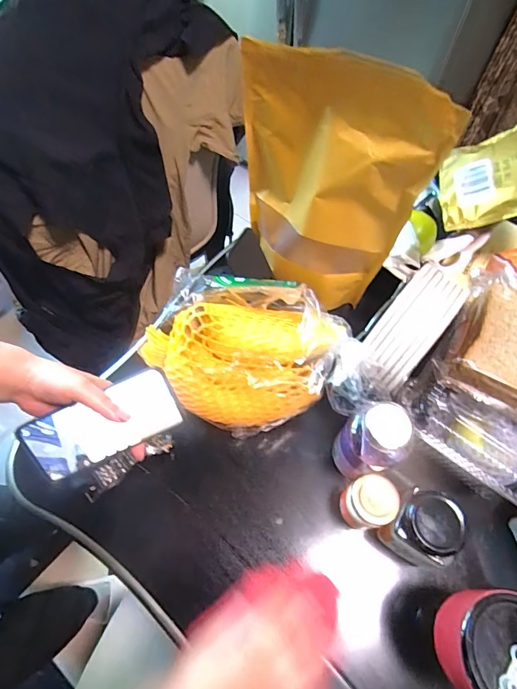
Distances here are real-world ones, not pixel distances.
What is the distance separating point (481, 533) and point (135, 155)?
0.732 metres

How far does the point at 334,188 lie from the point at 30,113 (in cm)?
44.6

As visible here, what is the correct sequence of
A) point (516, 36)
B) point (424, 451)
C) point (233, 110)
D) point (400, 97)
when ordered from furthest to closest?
1. point (516, 36)
2. point (233, 110)
3. point (424, 451)
4. point (400, 97)

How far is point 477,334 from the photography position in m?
0.432

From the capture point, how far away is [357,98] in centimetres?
37.4

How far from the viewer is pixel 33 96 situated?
1.849 ft

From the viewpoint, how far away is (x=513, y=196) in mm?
539

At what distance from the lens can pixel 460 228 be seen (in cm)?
58.2

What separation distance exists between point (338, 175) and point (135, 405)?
336mm

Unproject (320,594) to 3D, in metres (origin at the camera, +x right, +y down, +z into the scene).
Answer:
(0.065, 0.262, 0.424)

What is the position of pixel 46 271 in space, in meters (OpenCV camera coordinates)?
(-0.362, -0.126, 0.700)

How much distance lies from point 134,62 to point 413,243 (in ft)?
1.580

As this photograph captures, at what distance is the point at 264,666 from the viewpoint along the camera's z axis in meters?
0.368

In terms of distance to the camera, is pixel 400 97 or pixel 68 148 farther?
pixel 68 148

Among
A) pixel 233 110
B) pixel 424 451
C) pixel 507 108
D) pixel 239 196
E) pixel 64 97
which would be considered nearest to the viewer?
pixel 424 451

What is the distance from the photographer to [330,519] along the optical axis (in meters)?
0.465

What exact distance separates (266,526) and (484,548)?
254 millimetres

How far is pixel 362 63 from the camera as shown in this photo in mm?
336

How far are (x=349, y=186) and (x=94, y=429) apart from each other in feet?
1.252

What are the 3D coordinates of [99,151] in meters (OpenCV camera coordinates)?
(-0.248, -0.301, 0.633)

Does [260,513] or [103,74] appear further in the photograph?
[103,74]

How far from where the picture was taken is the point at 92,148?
0.625 metres

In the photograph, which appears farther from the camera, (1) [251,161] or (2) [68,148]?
(2) [68,148]
